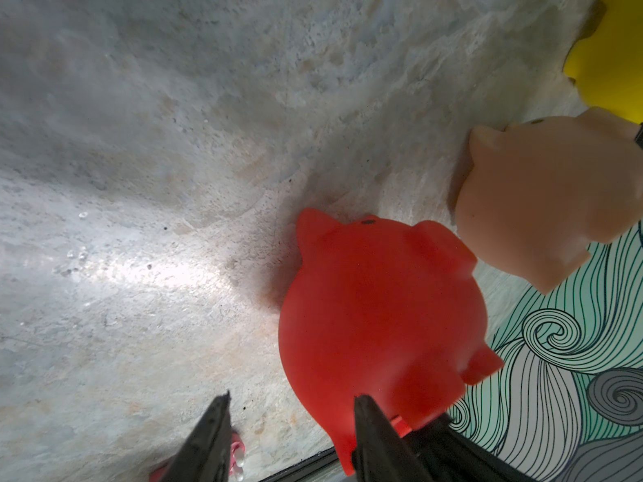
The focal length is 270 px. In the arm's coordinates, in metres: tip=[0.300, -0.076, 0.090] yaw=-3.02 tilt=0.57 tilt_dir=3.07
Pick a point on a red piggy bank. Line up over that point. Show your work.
Red piggy bank: at (383, 323)
Where the gripper would land: (214, 275)
Error right in the image ≈ 0.050 m
Error up in the image ≈ 0.004 m
Image right, in the arm's axes = (cos(yaw), sin(yaw)) = (cos(-3.02), sin(-3.02)) = (-0.993, -0.121)
Image up, in the arm's axes = (-sin(yaw), cos(yaw)) = (0.121, -0.993)
Move = error right × image right + error up × image up = 0.050 × (-0.993, -0.121) + 0.004 × (0.121, -0.993) = (-0.049, -0.010) m
New position = tip + move = (0.300, -0.076) + (-0.049, -0.010) = (0.251, -0.086) m
Distance to move = √((-0.049)² + (-0.010)²) = 0.050 m
Lined up already (within 0.02 m)? 0.050 ≥ 0.02, so no
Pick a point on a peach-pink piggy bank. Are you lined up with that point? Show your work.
Peach-pink piggy bank: at (554, 192)
Where the gripper would land: (214, 275)
Error right in the image ≈ 0.211 m
Error up in the image ≈ 0.025 m
Image right, in the arm's axes = (cos(yaw), sin(yaw)) = (cos(-3.02), sin(-3.02)) = (-0.993, -0.121)
Image up, in the arm's axes = (-sin(yaw), cos(yaw)) = (0.121, -0.993)
Move = error right × image right + error up × image up = 0.211 × (-0.993, -0.121) + 0.025 × (0.121, -0.993) = (-0.206, -0.050) m
New position = tip + move = (0.300, -0.076) + (-0.206, -0.050) = (0.094, -0.126) m
Distance to move = √((-0.206)² + (-0.050)²) = 0.212 m
Lined up (within 0.02 m)? 0.212 ≥ 0.02, so no
